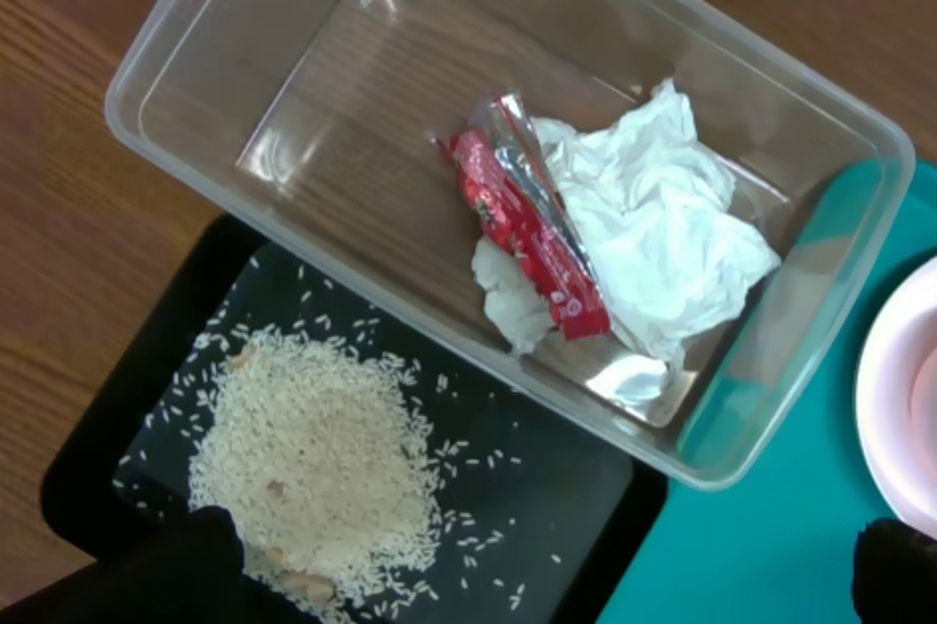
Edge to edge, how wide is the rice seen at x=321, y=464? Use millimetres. That'd be about 136 mm.
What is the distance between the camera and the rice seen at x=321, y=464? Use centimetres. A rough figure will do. Approximately 35 cm.
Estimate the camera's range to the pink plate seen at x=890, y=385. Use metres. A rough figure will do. About 0.37 m from the camera.
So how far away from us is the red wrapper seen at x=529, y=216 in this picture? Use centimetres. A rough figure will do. Approximately 32 cm.
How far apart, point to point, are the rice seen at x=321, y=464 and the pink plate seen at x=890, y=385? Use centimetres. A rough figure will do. Roughly 32 cm in a straight line.
